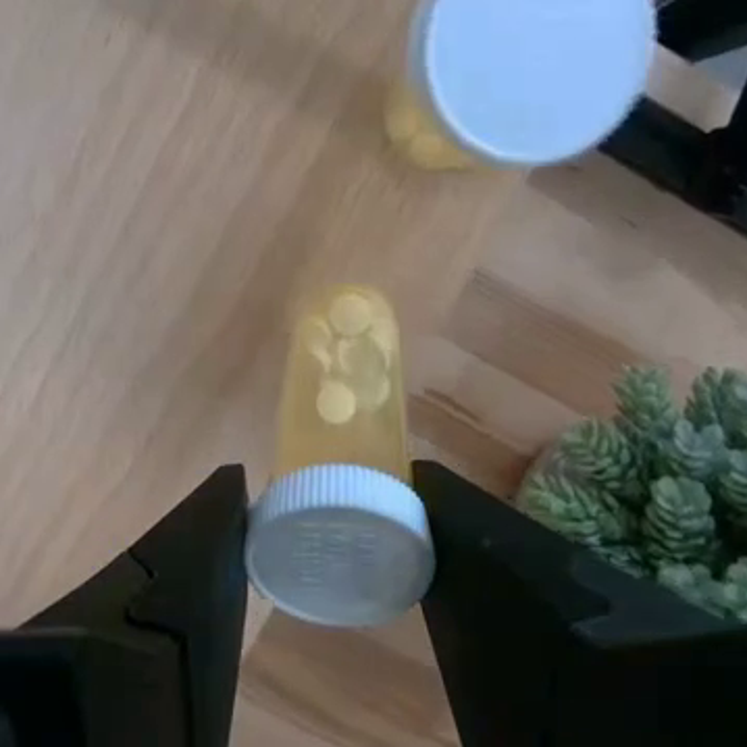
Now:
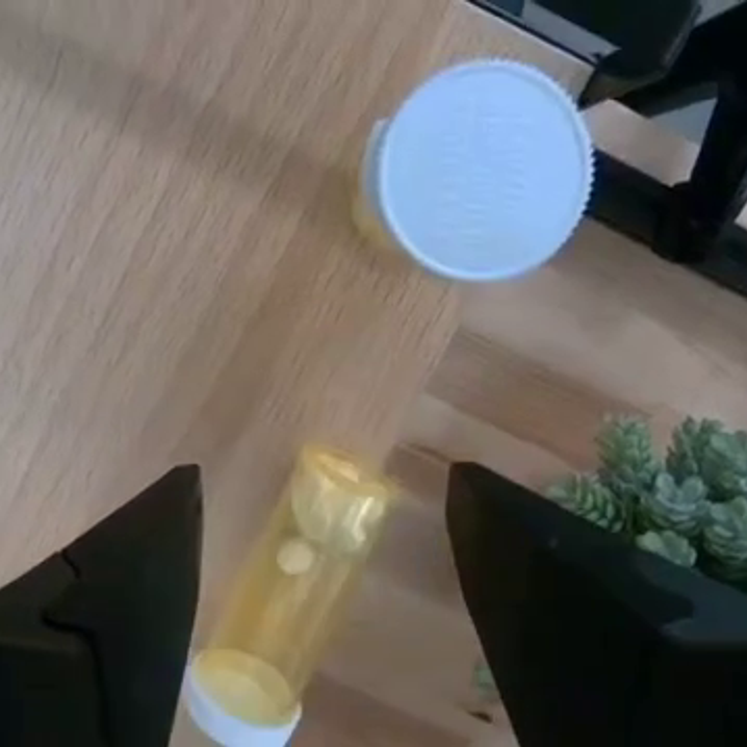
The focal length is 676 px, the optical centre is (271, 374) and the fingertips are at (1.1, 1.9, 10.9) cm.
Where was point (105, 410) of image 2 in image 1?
[123, 323]
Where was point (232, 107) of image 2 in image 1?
[263, 7]
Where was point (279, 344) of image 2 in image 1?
[304, 258]
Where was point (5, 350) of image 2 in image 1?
[23, 257]
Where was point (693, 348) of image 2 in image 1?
[718, 302]
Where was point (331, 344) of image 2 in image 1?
[356, 260]
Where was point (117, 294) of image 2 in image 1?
[140, 201]
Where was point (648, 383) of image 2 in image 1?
[667, 337]
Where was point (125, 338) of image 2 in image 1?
[146, 248]
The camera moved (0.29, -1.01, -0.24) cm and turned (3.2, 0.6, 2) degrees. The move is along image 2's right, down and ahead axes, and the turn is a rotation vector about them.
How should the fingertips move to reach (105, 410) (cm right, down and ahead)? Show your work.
In image 1: (123, 323)
Lens distortion: small
With the camera's turn undone = (123, 323) rotated by (-3.2, -0.6, -2) degrees = (115, 366)
Shift in y = 366 - 410 = -44 px
Pixels from centre = 366 - 374 = -8 px
Depth = (focal length · move down - pixels from centre · move ahead) / shift = (676 · (-1.01) - (-8) · (-0.24)) / (-44) = (-682.76 - 1.92) / (-44) = -684.68 / (-44) = 15.6 cm
Right of the camera = (x - centre x) · depth / focal length = (105 - 271) · 15.6 / 676 = -3.8 cm
Down from the camera = (y - centre y) · depth / focal length = (410 - 374) · 15.6 / 676 = 0.8 cm
From the fingertips = (right, down, depth) - fingertips = (-3.8, 0.8, 15.6) - (1.1, 1.9, 10.9) = (-4.9, -1.1, 4.7) cm
Would closing now pinch that exact spot? no
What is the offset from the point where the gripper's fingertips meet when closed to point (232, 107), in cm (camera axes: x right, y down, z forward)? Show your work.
In image 1: (263, 7)
Lens distortion: small
With the camera's turn undone = (263, 7) rotated by (-3.2, -0.6, -2) degrees = (244, 55)
Shift in y = 55 - 107 = -52 px
Pixels from centre = 55 - 374 = -319 px
Depth = (focal length · move down - pixels from centre · move ahead) / shift = (676 · (-1.01) - (-319) · (-0.24)) / (-52) = (-682.76 - 76.56) / (-52) = -759.32 / (-52) = 14.6 cm
Right of the camera = (x - centre x) · depth / focal length = (232 - 271) · 14.6 / 676 = -0.8 cm
Down from the camera = (y - centre y) · depth / focal length = (107 - 374) · 14.6 / 676 = -5.8 cm
From the fingertips = (right, down, depth) - fingertips = (-0.8, -5.8, 14.6) - (1.1, 1.9, 10.9) = (-1.9, -7.7, 3.7) cm
Would closing now pinch that exact spot? no
